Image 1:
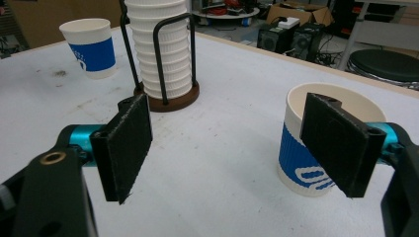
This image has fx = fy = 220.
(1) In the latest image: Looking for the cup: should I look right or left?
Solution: Left
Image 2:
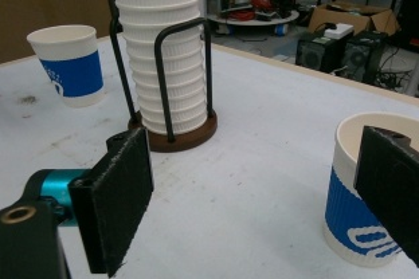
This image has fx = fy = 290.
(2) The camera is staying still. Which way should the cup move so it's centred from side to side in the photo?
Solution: Right
